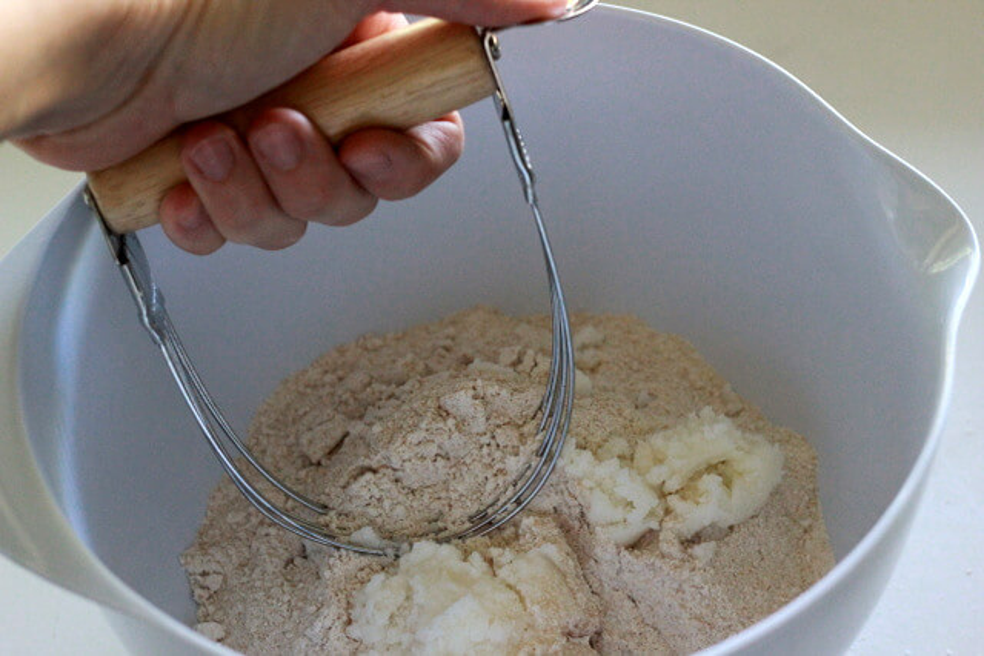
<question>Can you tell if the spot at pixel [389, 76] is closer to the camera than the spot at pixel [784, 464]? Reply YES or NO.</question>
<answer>YES.</answer>
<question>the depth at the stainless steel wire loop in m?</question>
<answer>0.447 m.</answer>
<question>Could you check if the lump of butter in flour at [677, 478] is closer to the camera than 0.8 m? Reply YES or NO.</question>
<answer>YES.</answer>
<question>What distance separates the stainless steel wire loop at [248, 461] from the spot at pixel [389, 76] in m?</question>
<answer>0.125 m.</answer>
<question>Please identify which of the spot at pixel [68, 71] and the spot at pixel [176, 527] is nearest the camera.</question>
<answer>The spot at pixel [68, 71].</answer>
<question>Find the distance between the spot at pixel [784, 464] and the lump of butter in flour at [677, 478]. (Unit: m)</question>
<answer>0.036 m.</answer>
